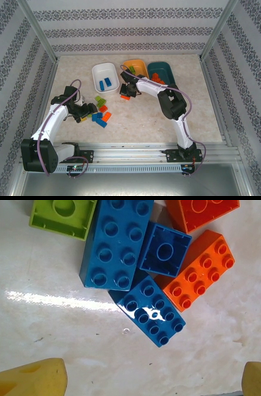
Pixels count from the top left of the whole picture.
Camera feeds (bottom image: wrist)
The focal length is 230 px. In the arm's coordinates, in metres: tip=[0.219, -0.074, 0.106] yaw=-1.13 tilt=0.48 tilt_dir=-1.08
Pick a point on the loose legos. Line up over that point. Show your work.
Loose legos: pixel (144, 260)
Where the gripper would land: (94, 284)
Error right in the picture ≈ 0.031 m
Error up in the picture ≈ 0.020 m
Picture right, in the arm's axes = (cos(yaw), sin(yaw)) = (cos(-1.13), sin(-1.13)) = (0.427, -0.904)
Picture up, in the arm's axes = (-sin(yaw), cos(yaw)) = (0.904, 0.427)
Move = error right · picture right + error up · picture up = 0.031 · (0.427, -0.904) + 0.020 · (0.904, 0.427) = (0.031, -0.019) m
New position = tip + move = (0.219, -0.074) + (0.031, -0.019) = (0.250, -0.093) m
Length of the move = √(0.031² + (-0.019)²) = 0.036 m
Lined up before the move (within 0.02 m)? 0.036 ≥ 0.02, so no
